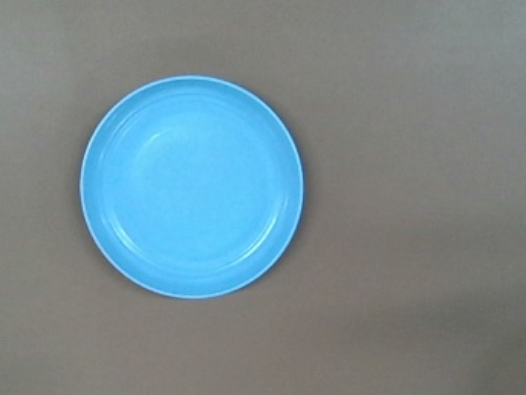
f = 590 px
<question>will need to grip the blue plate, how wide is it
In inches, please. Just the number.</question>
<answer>7.9</answer>
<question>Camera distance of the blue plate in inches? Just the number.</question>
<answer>21.4</answer>
